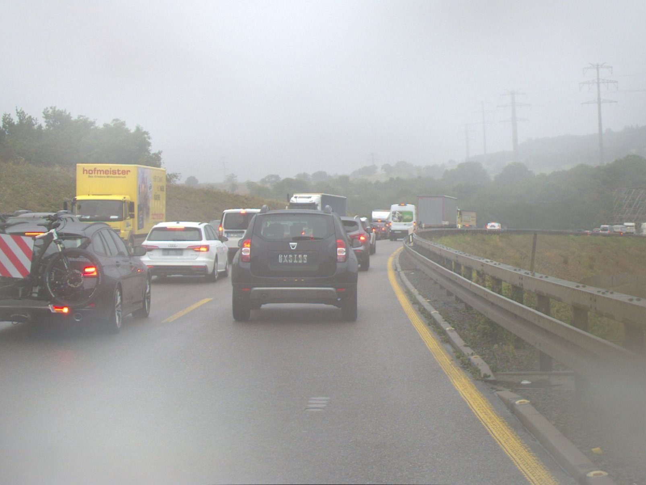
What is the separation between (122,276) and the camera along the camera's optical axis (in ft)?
53.3

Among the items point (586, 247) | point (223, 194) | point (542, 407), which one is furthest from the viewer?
point (223, 194)

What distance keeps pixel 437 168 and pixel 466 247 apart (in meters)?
0.96

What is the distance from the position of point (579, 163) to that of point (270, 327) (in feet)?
17.1

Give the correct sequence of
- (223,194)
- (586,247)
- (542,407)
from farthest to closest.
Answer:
(223,194) > (586,247) > (542,407)

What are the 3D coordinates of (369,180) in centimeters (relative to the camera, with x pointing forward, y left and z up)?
(1602, -54, 71)

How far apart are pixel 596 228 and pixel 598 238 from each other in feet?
0.38

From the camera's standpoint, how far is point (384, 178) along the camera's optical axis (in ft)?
62.3

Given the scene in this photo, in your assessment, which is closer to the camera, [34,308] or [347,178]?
[34,308]

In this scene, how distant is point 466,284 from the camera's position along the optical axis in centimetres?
1597

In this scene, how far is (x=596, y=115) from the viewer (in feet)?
51.7

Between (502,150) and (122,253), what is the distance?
4.59m

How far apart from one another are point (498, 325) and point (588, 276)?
3.83 ft

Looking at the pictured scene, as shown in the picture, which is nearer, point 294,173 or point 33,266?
point 33,266

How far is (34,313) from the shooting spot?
1592 centimetres

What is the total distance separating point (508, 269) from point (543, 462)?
7586 millimetres

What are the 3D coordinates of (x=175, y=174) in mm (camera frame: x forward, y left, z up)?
(16188, 1727, 788)

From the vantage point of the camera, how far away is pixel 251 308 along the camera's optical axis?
1907 centimetres

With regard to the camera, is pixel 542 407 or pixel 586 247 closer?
pixel 542 407

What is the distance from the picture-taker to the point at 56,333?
52.4ft

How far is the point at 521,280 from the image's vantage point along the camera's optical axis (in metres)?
15.8

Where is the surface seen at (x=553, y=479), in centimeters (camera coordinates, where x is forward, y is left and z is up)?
(802, -134, -136)

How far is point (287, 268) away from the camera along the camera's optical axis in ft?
61.9
